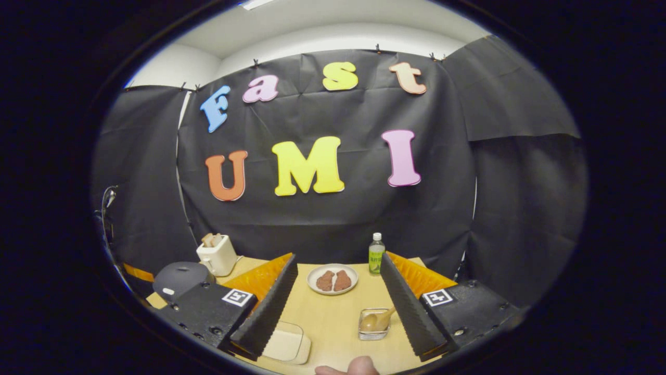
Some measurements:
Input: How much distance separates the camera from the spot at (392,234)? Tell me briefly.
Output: Around 796 millimeters.
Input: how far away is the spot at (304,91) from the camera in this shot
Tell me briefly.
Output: Around 759 millimeters.
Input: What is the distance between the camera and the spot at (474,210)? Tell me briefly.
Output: Roughly 697 millimeters from the viewpoint.
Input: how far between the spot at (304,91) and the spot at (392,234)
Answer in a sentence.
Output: That's roughly 1003 millimeters.
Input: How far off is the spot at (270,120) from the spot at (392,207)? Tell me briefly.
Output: Looks like 835 millimeters.
